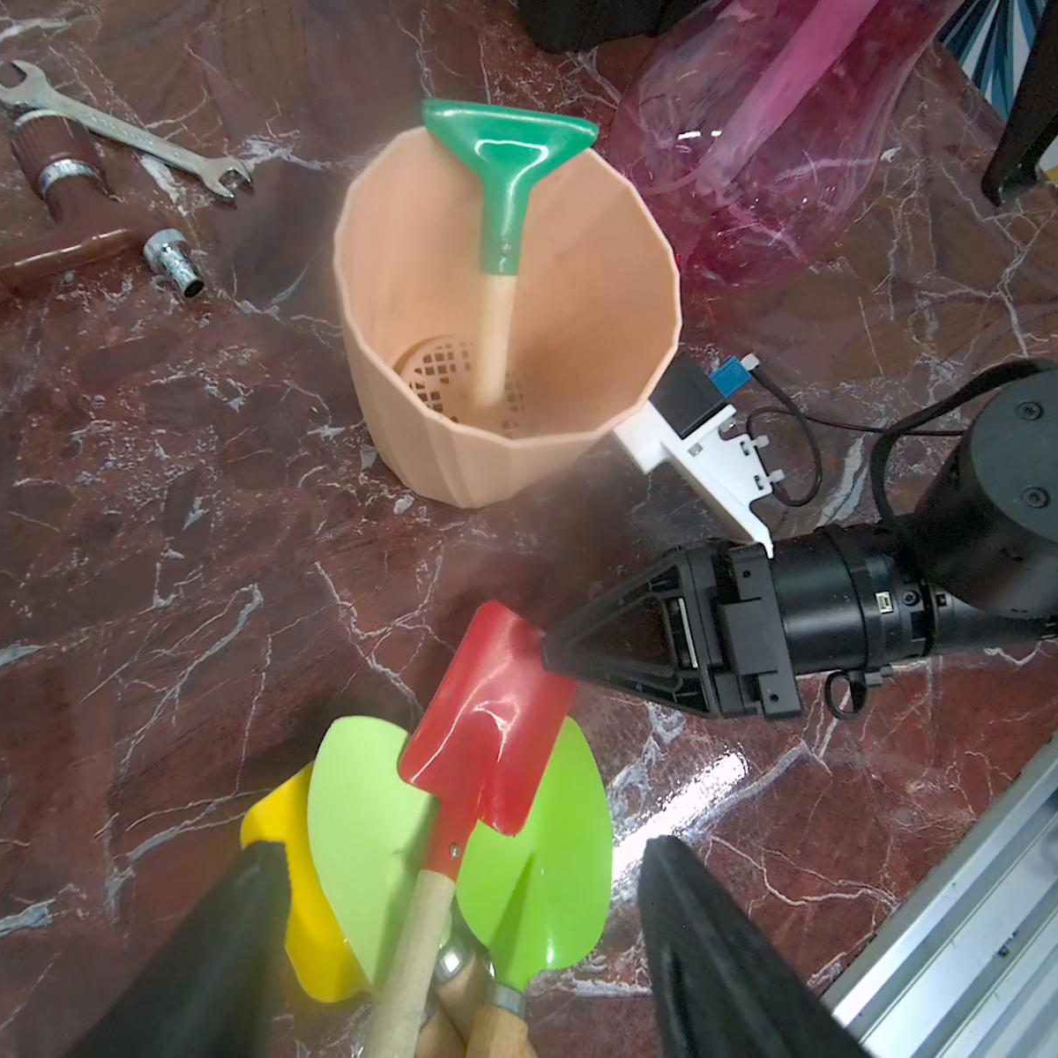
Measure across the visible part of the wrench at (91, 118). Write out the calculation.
Actual size ~ 12.4 cm
Opposite edges: (17, 84), (222, 179)
Size in the image = sqrt((222 - 17)**2 + (179 - 84)**2) = 226 px
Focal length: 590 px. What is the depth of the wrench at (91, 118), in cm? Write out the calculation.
Distance from the camera = focal length * actual size / size in the image = 590 * 12.4 / 226 = 32.4 cm
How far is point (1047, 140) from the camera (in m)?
0.24
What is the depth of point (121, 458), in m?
0.30
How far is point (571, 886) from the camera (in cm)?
27.9
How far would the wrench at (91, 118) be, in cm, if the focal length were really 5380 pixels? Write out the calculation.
Distance from the camera = focal length * actual size / size in the image = 5380 * 12.4 / 226 = 295.2 cm
